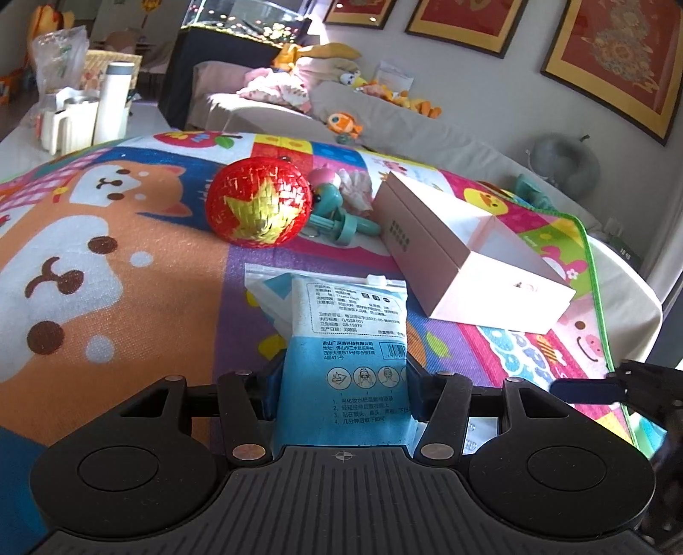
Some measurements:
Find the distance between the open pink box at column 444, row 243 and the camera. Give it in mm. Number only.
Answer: 254
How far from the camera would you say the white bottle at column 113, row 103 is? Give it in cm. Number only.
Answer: 45.5
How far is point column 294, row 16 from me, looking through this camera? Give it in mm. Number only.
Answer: 1889
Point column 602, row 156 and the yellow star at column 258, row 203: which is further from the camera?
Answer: point column 602, row 156
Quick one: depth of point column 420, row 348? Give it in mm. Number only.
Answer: 221
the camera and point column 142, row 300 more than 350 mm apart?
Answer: no
